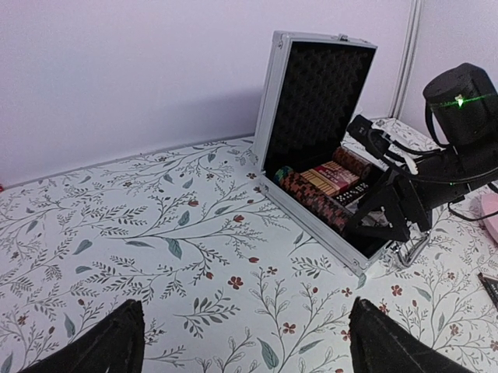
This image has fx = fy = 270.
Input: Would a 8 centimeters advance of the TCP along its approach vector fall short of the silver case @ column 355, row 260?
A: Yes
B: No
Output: A
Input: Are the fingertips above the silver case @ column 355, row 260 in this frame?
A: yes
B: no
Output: B
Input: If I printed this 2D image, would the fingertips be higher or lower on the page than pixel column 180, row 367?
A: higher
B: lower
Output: A
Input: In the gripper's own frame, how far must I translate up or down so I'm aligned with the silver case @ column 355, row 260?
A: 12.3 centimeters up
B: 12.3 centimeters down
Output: B
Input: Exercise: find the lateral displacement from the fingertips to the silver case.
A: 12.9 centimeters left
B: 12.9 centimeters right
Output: B
